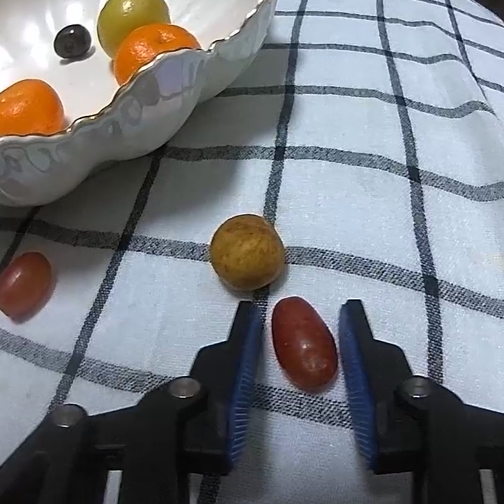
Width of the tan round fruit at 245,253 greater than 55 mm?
no
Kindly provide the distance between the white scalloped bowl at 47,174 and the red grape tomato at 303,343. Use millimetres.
roughly 102 mm
